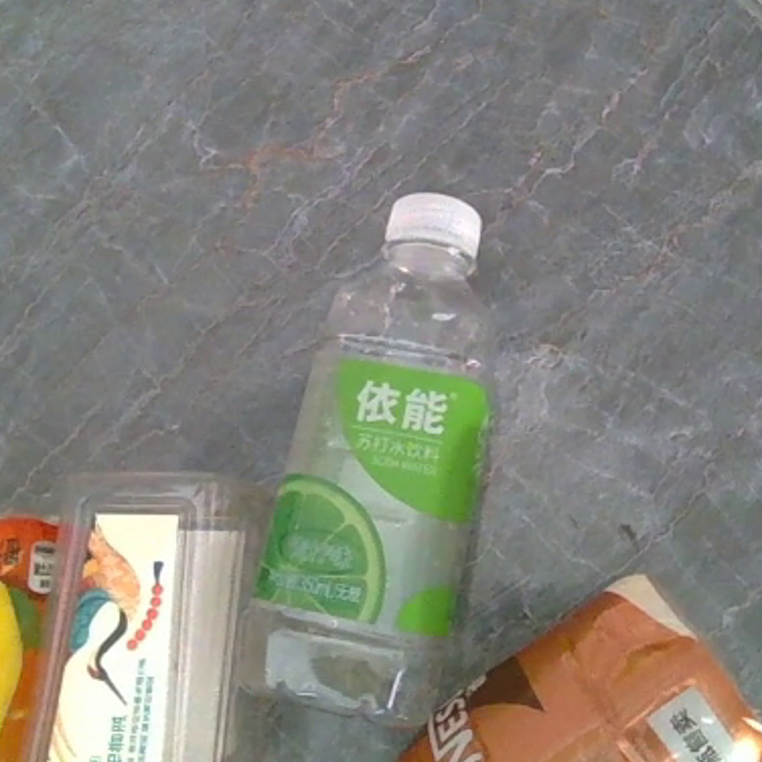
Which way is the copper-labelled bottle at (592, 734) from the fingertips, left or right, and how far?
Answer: right: 4.5 centimetres
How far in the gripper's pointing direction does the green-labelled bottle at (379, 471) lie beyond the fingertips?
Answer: approximately 11.3 centimetres
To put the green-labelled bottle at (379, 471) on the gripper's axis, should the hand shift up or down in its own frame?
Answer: down
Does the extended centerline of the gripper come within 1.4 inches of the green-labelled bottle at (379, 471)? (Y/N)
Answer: N
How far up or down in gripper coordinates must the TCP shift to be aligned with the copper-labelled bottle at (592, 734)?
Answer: down: 10.1 centimetres
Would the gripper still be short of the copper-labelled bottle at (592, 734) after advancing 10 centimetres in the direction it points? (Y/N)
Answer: N
